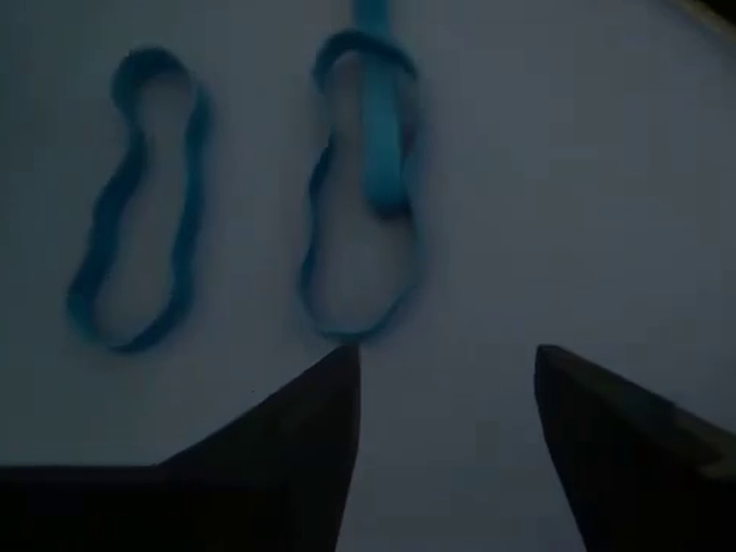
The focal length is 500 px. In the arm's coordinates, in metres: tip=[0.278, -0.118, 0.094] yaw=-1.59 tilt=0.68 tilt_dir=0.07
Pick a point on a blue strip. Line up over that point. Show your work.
Blue strip: pixel (151, 62)
Where the gripper would land: (450, 400)
Offset right in the image ≈ -0.149 m
Offset up in the image ≈ 0.170 m
Image right, in the arm's axes = (cos(yaw), sin(yaw)) = (cos(-1.59), sin(-1.59)) = (-0.019, -1.000)
Image up, in the arm's axes = (-sin(yaw), cos(yaw)) = (1.000, -0.019)
Move = offset right × image right + offset up × image up = -0.149 × (-0.019, -1.000) + 0.170 × (1.000, -0.019) = (0.173, 0.146) m
Target = tip + move = (0.278, -0.118) + (0.173, 0.146) = (0.451, 0.028) m
Distance to move = √(0.173² + 0.146²) = 0.226 m
Lined up already (within 0.02 m)? 0.226 ≥ 0.02, so no
